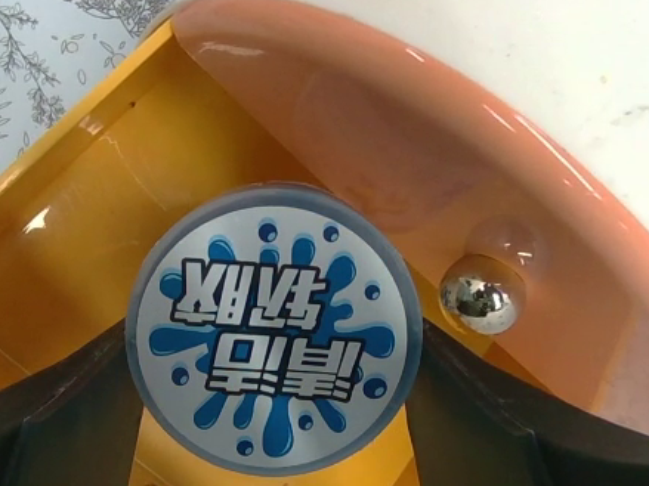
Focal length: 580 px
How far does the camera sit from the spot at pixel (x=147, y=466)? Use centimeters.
The camera is 22.9cm from the spot at pixel (x=147, y=466).
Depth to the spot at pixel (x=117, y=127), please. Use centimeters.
That's 22.6cm.
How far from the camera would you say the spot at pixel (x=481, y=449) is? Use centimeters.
About 9.0cm from the camera.
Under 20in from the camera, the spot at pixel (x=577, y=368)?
Yes
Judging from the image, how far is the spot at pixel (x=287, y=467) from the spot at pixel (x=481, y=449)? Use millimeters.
About 49mm, straight-line.
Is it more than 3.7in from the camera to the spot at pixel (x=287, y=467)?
Yes
